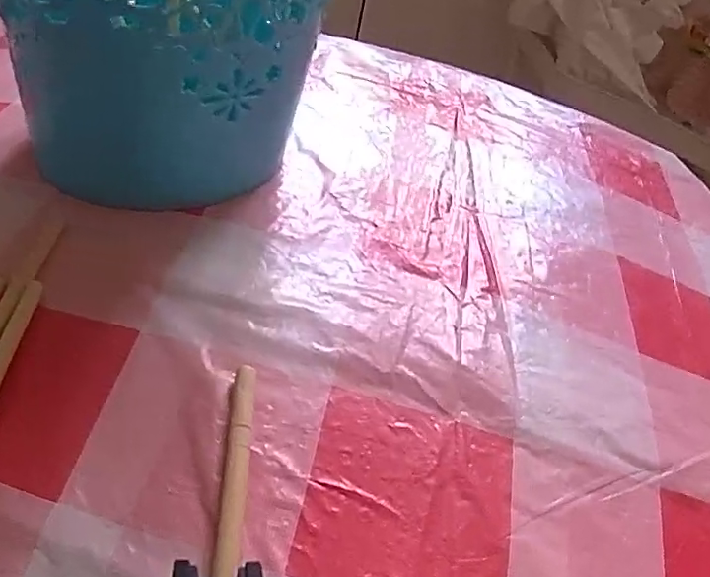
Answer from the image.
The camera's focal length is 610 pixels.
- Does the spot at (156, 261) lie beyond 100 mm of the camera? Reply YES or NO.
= YES.
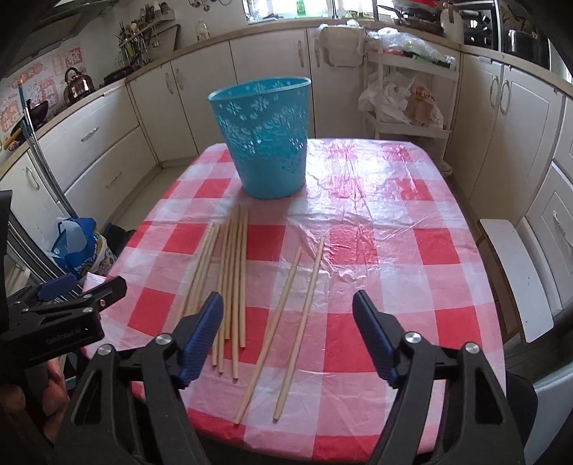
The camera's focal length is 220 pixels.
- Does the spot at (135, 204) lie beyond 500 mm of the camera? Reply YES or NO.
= YES.
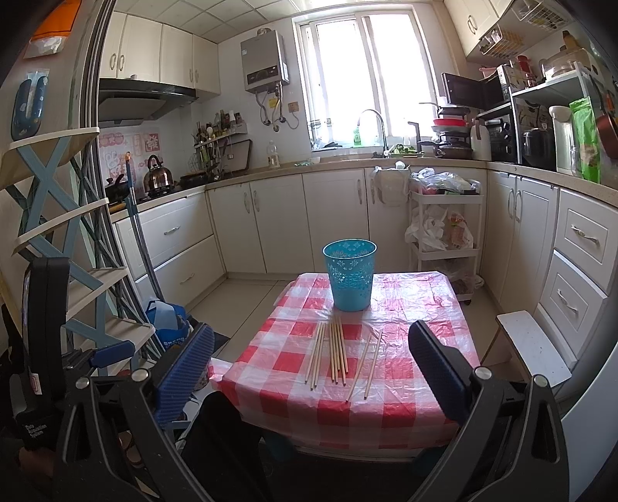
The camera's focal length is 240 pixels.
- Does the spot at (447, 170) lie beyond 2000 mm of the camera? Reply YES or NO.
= NO.
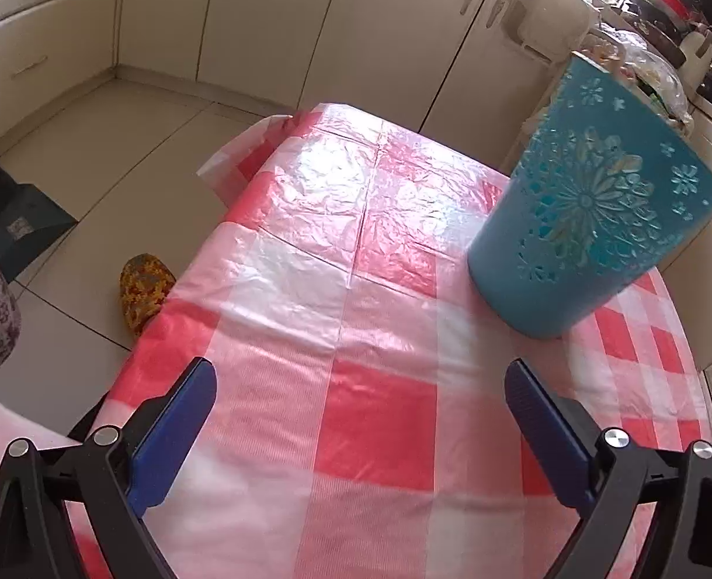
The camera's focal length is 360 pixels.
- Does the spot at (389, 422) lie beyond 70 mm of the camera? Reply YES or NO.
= YES.
